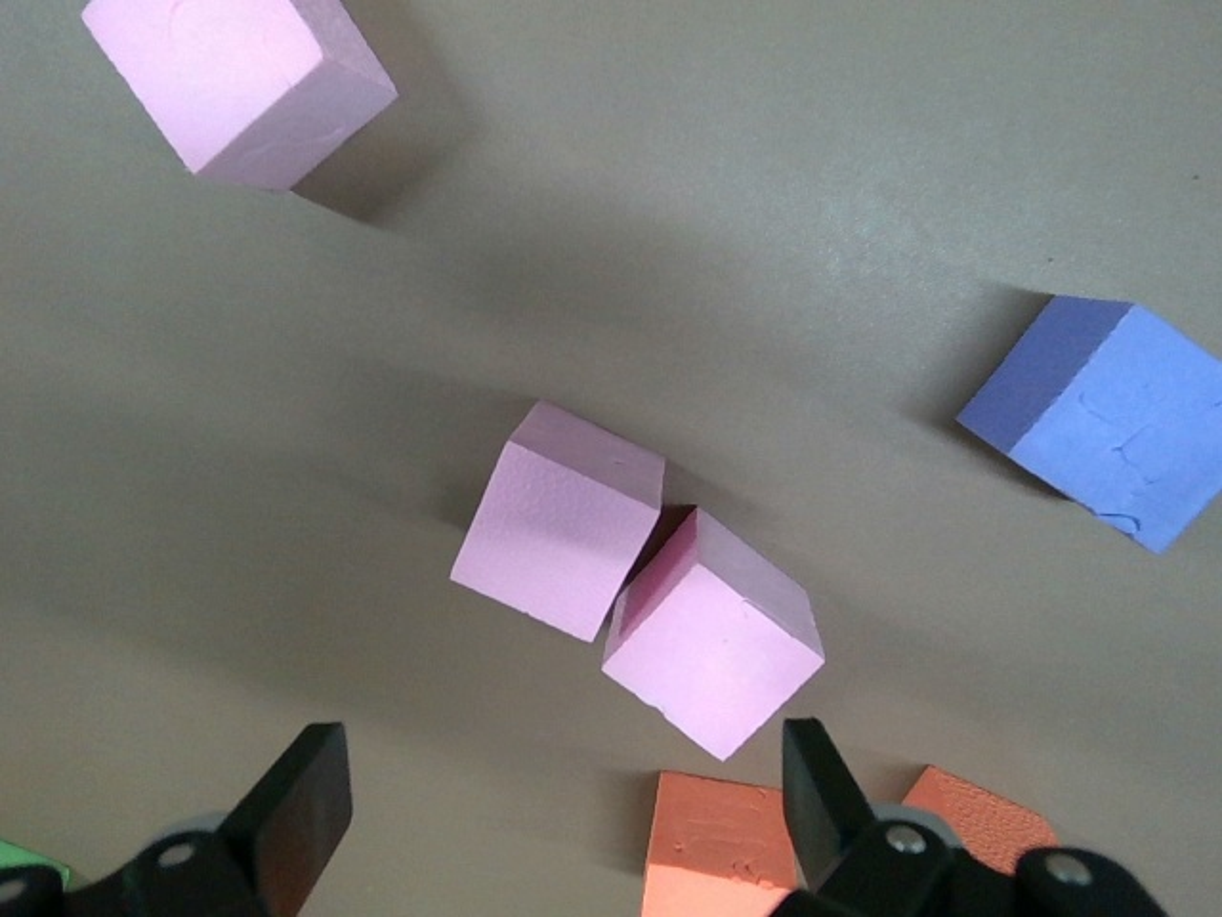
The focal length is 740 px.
If this photo were turned upside down, would the pink foam cube at x=569, y=507 show up to the right or left of the purple block at x=1100, y=402?
a: right
b: left
-> a
Discarding the one that sits higher in the picture, which of the pink block at x=715, y=640 or the purple block at x=1100, y=402 is kept?
a: the purple block
b: the pink block
-> b
If I exchange the positions of the orange block at x=995, y=826 and the pink block at x=715, y=640, which way does the orange block at x=995, y=826 travel in this photo, right or left?
a: right
b: left
-> b
One person says the orange block at x=995, y=826 is left of the pink block at x=715, y=640 in the camera view; another says right. Which word did the correct person use: right or left?
a: left
b: right
-> b
In this frame rotated by 180 degrees, is the purple block at x=1100, y=402 to the left or right of the pink foam cube at x=569, y=507?
a: left
b: right
-> a
